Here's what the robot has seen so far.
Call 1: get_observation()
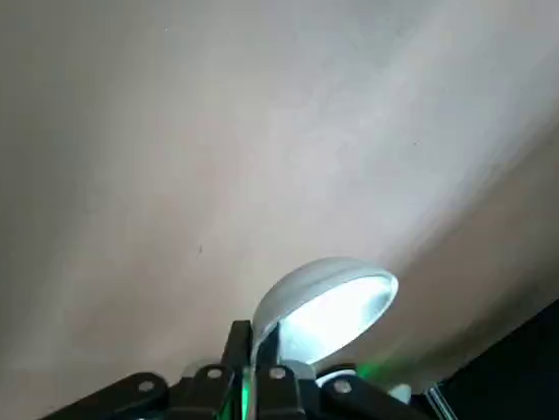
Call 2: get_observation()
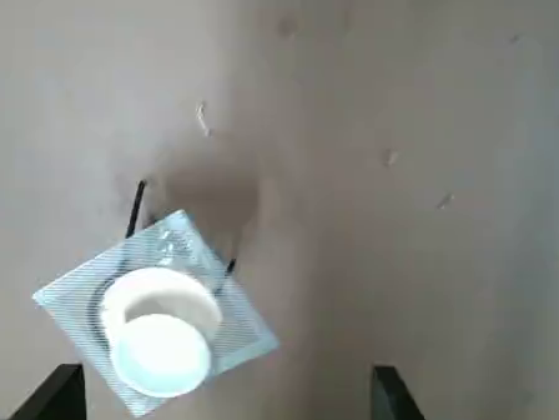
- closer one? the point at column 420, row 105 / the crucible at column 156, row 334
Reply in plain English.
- When the point at column 420, row 105 and the crucible at column 156, row 334 are compared by distance to the camera, the closer is the crucible at column 156, row 334.
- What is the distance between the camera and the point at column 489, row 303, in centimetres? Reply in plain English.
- Seen from the camera, the point at column 489, row 303 lies at a depth of 50.9 centimetres.
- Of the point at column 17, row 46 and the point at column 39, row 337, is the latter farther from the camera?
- yes
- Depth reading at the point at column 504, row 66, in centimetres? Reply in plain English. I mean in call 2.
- The distance from the camera to the point at column 504, row 66 is 42.8 centimetres.
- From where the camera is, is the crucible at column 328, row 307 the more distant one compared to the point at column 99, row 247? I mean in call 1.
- no
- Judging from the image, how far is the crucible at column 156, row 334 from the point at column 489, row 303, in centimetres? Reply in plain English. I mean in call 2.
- The point at column 489, row 303 lies at a distance from the crucible at column 156, row 334 of about 35.4 centimetres.
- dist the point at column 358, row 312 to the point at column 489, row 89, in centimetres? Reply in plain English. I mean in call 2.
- A straight line from the point at column 358, row 312 to the point at column 489, row 89 would be 24.6 centimetres long.
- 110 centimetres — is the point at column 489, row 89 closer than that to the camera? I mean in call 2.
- yes
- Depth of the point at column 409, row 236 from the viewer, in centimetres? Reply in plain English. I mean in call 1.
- The picture puts the point at column 409, row 236 at a depth of 55.8 centimetres.
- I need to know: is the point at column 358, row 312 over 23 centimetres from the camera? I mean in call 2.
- yes
